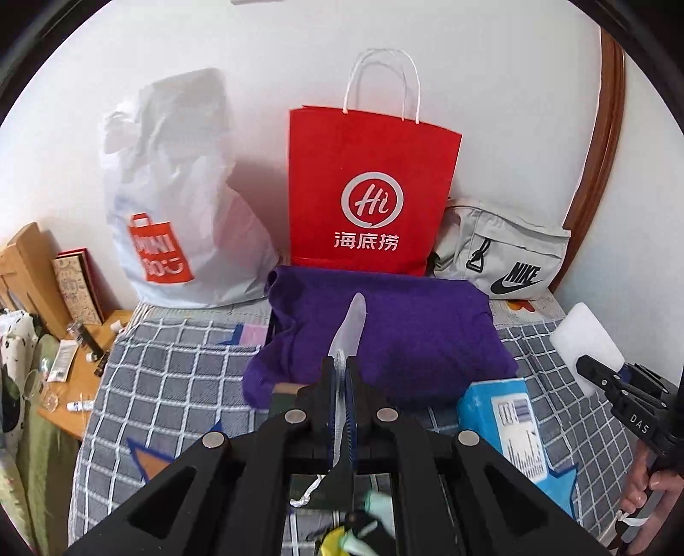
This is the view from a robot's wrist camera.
How much depth separates the point at (411, 472) from the point at (515, 344)? [millimetres] No need to be exact.
=> 323 mm
Along the viewing direction, how far away is the point at (279, 304)? [millimetres] No need to be exact.
=> 346 mm
Range to the point at (327, 252)? [millimetres] No need to be exact.
=> 398 mm
Nearer to camera: the point at (538, 159), or the point at (485, 110)?
=> the point at (485, 110)
What's the distance between the point at (190, 169) and the point at (279, 304)? [millimetres] No need to be exact.
=> 205 mm
Please tell me the depth of the point at (190, 169) as seen from the camera. [millimetres] No need to be exact.
=> 214 mm
